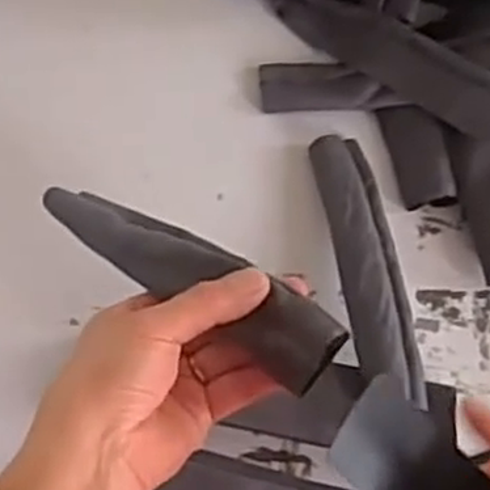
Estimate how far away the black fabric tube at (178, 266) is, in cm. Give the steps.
Endpoints: (50, 187), (320, 375)
Real span ~ 16.3 cm
Span in pixels = sqrt((320 - 50)**2 + (375 - 187)**2) = 329 px
Focal length ~ 910 px
Distance from the camera = focal length * real span / span in pixels = 910 * 16.3 / 329 = 45.1 cm
